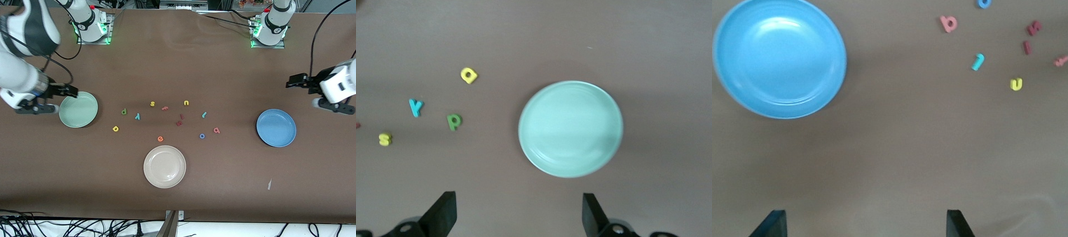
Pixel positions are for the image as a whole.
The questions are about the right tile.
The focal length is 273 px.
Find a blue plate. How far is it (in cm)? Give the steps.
Position in the image: (780, 55)
Opposite edges: (712, 56), (846, 56)
Size in the image = 846 - 712 = 134 px
True size ≈ 20.0 cm
Depth = focal length · true size / size in the image = 273 · 20.0 / 134 = 40.7 cm
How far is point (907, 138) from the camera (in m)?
0.563
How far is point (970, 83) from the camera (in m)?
0.557
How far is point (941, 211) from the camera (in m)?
0.657
